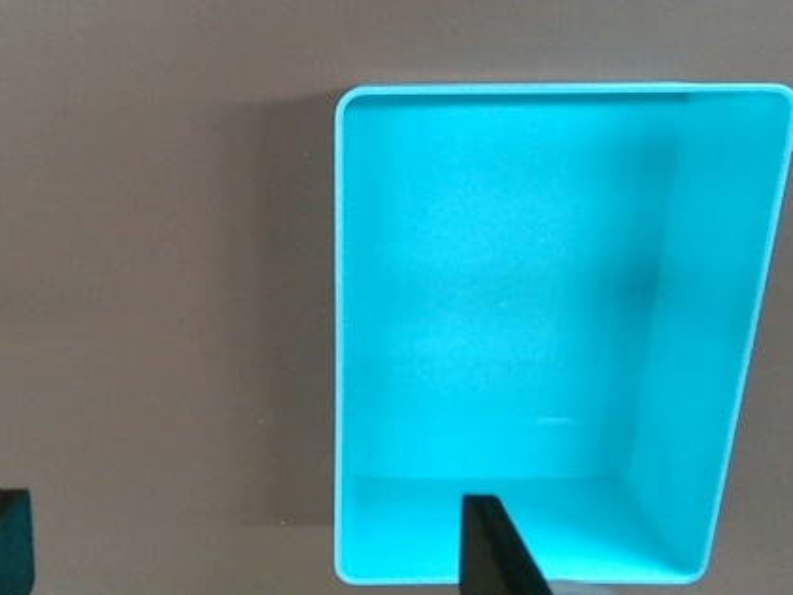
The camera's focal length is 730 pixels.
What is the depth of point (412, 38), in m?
0.47
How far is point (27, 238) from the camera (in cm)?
51.4
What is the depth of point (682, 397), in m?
0.49
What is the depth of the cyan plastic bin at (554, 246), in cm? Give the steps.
Actual size ≈ 26.1 cm
Edge pixels: (337, 333), (752, 333)
Apparent size = 752 - 337 = 415 px
Depth = focal length · actual size / apparent size = 730 · 26.1 / 415 = 45.9 cm
